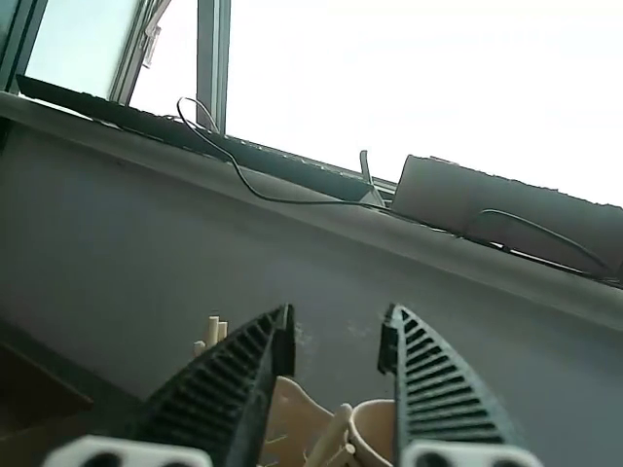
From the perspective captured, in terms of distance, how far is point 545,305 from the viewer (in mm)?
330

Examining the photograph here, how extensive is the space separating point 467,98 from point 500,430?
71.3 cm

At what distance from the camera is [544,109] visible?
67.4cm

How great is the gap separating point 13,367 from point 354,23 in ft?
2.251

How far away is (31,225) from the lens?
0.573m

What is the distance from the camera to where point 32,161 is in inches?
22.80

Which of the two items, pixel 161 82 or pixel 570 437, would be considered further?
pixel 161 82

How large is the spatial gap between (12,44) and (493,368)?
0.654 metres

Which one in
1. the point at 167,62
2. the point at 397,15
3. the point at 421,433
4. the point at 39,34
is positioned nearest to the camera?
the point at 421,433

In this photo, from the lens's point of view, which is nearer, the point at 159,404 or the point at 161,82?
the point at 159,404

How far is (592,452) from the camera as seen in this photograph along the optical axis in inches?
13.42

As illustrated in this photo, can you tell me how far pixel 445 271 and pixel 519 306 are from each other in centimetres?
6.5

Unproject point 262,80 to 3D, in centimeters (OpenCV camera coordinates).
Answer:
(-11.8, -30.0, 85.7)

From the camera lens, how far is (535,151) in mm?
699

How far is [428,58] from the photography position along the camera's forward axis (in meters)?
0.720

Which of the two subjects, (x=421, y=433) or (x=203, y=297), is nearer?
(x=421, y=433)

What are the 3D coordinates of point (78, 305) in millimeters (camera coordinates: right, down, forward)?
(-298, 87, 537)

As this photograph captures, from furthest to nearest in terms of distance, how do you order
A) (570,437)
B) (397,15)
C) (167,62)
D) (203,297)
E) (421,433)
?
(167,62)
(397,15)
(203,297)
(570,437)
(421,433)

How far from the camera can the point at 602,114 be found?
2.117ft

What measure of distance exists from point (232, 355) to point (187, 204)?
415 millimetres

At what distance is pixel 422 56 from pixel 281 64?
10.48 inches

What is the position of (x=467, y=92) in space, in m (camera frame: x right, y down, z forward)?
(0.234, -0.228, 0.712)

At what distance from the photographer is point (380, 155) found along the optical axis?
0.801m
